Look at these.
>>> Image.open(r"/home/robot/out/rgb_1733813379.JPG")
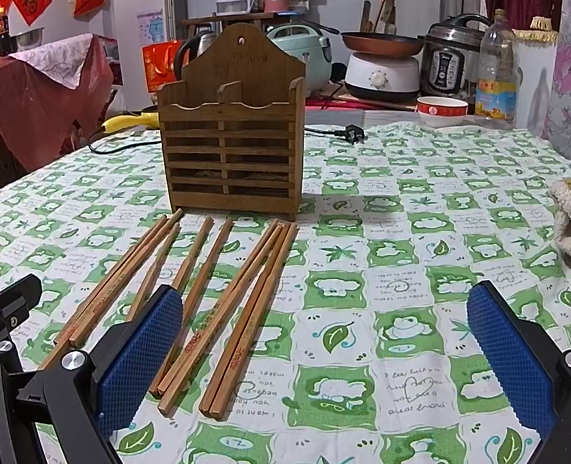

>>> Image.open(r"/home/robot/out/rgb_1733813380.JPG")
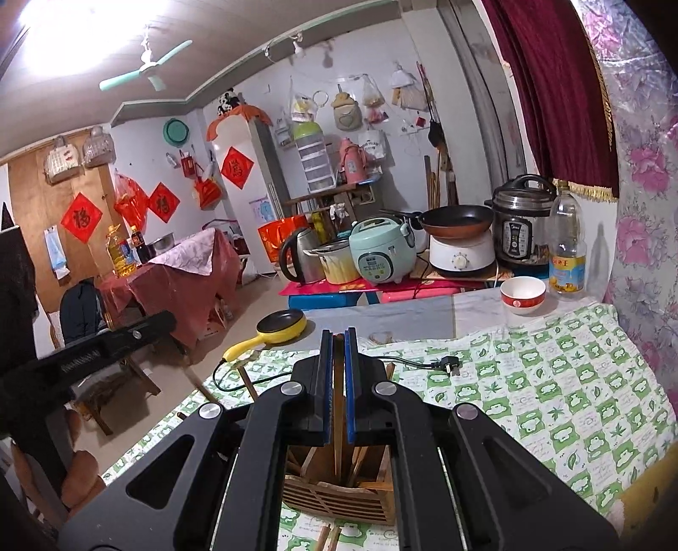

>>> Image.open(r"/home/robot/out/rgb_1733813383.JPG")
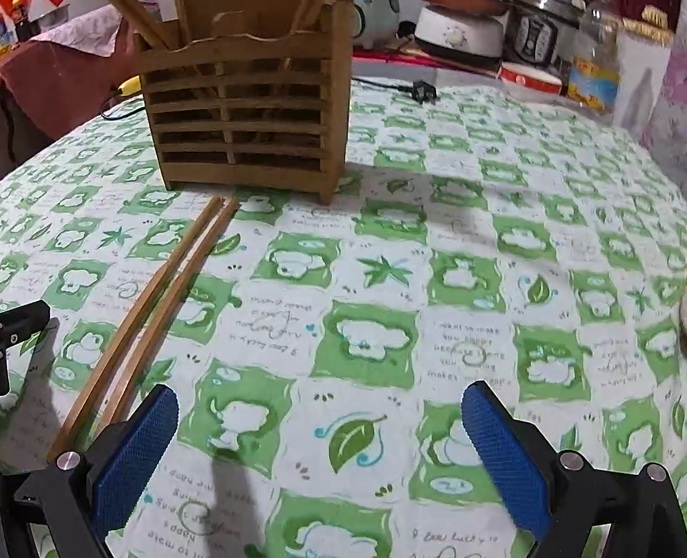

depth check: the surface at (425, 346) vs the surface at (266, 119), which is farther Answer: The surface at (266, 119) is farther.
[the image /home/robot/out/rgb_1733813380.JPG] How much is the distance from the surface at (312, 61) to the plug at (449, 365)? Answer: Around 104.4 inches, point to point.
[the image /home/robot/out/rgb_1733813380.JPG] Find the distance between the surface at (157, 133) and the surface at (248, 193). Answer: Somewhere around 54.5 inches.
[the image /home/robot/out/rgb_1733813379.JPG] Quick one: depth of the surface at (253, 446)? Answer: Looks like 5.9 inches.
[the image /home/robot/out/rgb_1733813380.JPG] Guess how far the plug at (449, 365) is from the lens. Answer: About 16.4 inches.
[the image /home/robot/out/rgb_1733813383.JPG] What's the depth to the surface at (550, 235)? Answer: 8.5 inches or so.
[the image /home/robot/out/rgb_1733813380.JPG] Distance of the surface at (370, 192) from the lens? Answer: The camera is 79.3 inches from the surface at (370, 192).
